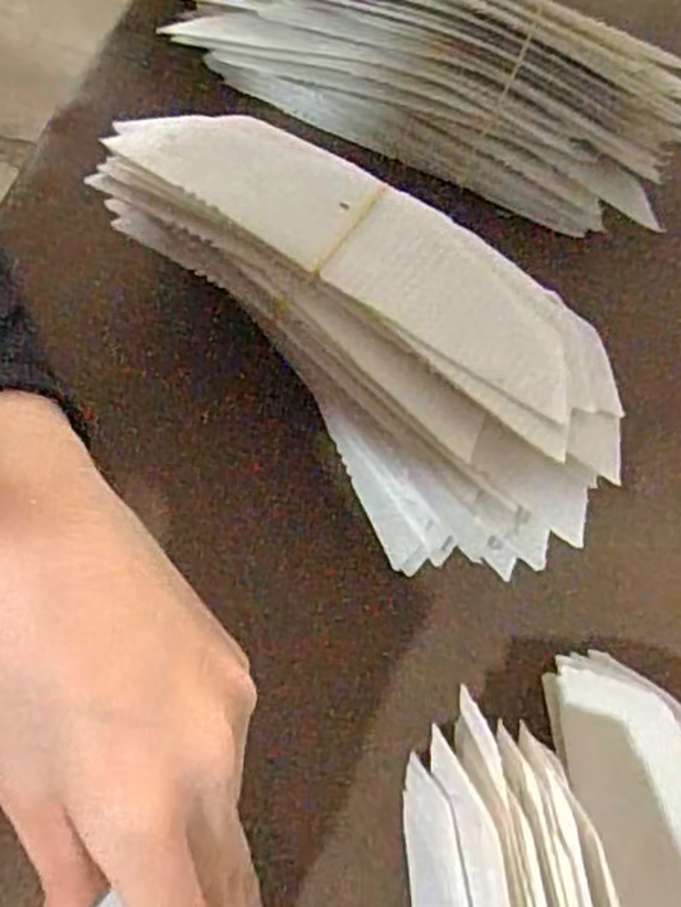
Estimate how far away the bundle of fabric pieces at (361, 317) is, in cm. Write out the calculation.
Edges: (165, 118), (537, 570)
Real size: about 22.0 cm
Size in pixels = sqrt((537 - 165)^2 + (570 - 118)^2) = 585 px
Focal length: about 860 px
Depth = focal length * real size / size in pixels = 860 * 22.0 / 585 = 32.3 cm
